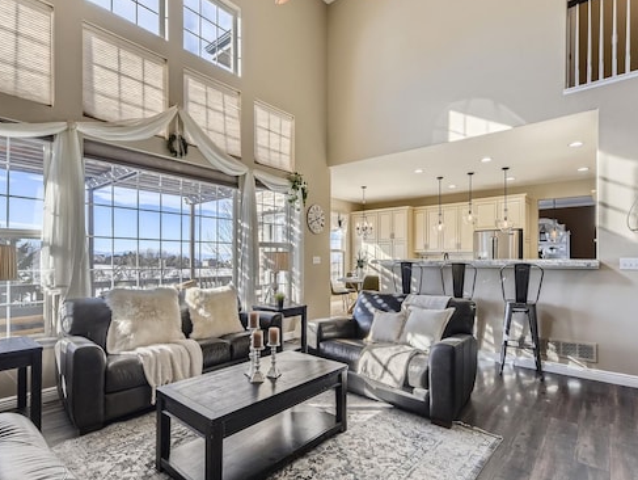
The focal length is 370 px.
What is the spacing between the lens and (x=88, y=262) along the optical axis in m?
3.27

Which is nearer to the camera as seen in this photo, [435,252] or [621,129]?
[621,129]

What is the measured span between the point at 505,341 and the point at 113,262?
415 cm

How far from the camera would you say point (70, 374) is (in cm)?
236

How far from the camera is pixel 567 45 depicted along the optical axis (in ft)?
13.0

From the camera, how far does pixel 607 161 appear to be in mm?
3663

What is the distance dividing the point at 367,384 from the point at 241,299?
7.16ft

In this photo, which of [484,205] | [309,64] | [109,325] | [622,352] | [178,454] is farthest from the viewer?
[484,205]

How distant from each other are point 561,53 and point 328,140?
323cm

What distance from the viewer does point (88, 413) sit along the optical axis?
2374mm

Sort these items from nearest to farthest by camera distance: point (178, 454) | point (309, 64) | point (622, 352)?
point (178, 454)
point (622, 352)
point (309, 64)

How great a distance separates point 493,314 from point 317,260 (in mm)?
2634

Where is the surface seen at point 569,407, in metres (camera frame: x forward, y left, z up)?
(2.91, -2.03, -1.36)

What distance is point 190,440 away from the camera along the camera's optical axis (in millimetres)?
2294

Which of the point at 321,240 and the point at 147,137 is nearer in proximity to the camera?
the point at 147,137

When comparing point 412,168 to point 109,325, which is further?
point 412,168

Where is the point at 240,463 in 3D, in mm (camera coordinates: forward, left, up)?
(1947, 435, -1236)

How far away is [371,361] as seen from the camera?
2952mm

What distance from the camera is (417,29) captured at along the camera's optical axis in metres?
5.12

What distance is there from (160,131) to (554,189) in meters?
6.94

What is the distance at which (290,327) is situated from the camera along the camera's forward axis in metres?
5.31

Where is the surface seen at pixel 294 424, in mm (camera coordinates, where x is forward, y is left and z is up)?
(2418, 171, -1257)

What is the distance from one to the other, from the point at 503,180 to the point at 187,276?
5.79 meters
